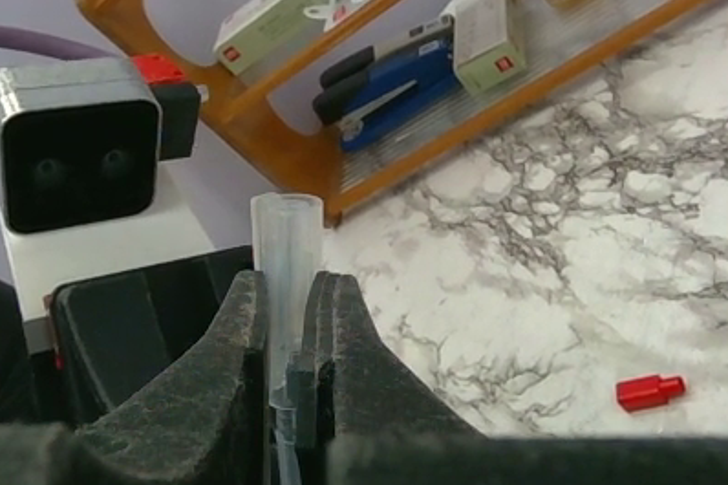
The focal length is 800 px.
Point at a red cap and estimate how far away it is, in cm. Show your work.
Location: (646, 392)
Edge pixels: (617, 398), (685, 385)
Size in the image = √((685 − 617)² + (398 − 385)²) = 69 px
True size ≈ 3.5 cm
Distance = focal length × true size ÷ size in the image = 800 × 3.5 ÷ 69 = 40.6 cm
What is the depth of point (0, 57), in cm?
70.4
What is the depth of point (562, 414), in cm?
45.1
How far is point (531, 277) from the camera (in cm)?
53.6
